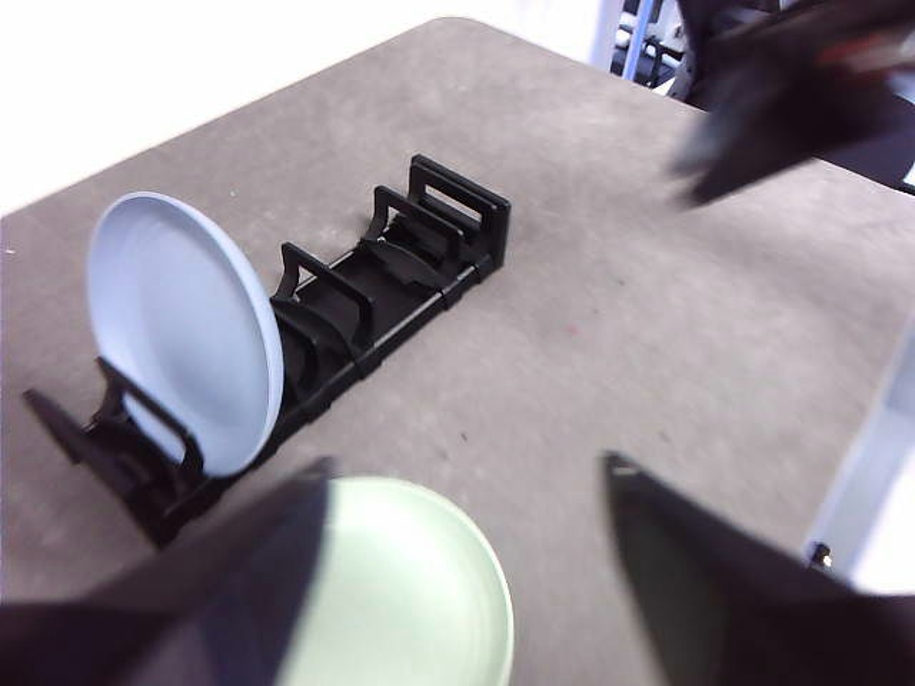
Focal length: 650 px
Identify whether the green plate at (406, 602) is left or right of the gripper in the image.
Left.
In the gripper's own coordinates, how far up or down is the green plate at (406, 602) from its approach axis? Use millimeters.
Down by 241 mm.
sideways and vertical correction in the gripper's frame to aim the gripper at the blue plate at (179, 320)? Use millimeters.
Left by 207 mm, then down by 76 mm.
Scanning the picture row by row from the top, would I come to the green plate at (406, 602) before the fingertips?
No.
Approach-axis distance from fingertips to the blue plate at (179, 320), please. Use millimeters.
About 328 mm.
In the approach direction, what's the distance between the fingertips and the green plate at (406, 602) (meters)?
About 0.230 m.
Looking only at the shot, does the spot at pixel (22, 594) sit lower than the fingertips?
Yes.
